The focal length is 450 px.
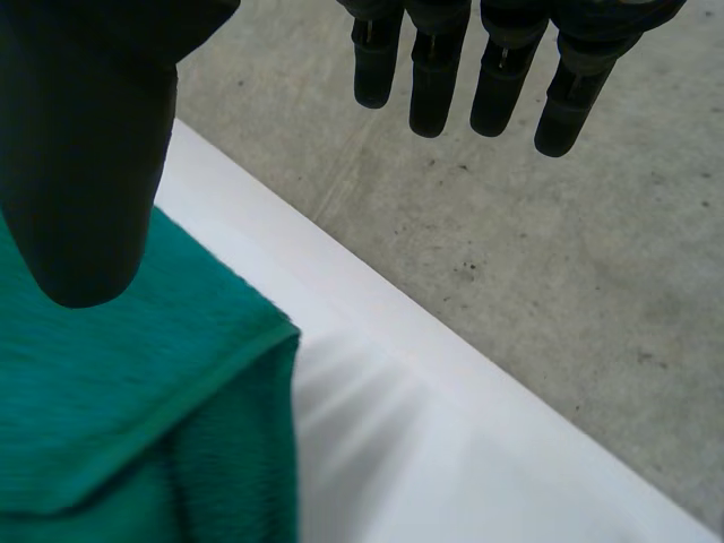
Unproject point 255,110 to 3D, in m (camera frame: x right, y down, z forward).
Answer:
(-0.148, -0.226, 0.639)

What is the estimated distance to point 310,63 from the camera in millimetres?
595

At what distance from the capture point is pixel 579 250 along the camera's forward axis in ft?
1.585

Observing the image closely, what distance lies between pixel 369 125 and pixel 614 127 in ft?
0.912

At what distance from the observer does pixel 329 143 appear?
1.953ft

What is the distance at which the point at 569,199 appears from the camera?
0.483 m

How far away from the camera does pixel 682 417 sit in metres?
0.461

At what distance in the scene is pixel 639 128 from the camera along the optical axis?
452mm

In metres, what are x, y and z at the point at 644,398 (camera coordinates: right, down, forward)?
(0.307, 0.140, 0.473)

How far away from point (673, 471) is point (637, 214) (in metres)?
0.276

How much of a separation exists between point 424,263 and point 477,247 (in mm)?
68

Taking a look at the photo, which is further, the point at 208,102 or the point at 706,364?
the point at 208,102

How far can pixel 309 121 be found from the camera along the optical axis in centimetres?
60.4

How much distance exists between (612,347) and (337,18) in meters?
0.517

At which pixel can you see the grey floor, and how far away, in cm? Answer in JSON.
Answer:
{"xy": [543, 226], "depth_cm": 49.5}

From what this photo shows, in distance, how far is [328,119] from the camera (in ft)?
1.945

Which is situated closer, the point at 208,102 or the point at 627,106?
the point at 627,106
